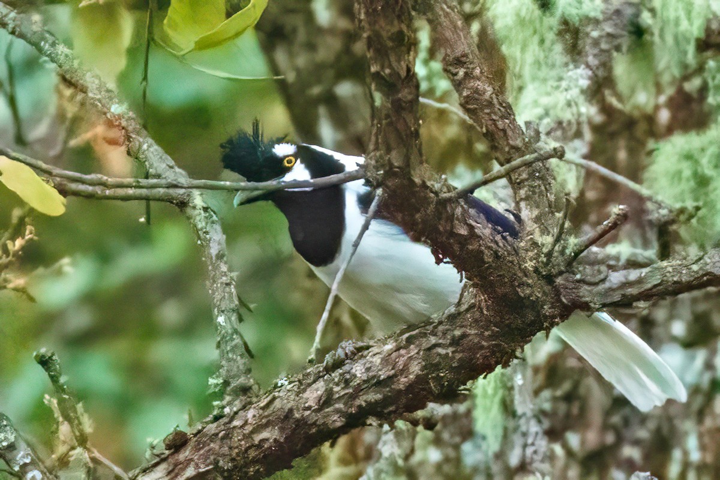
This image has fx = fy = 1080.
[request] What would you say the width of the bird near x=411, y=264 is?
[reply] around 10.1 cm
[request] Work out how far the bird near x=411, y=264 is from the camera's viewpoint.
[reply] around 65.2 cm
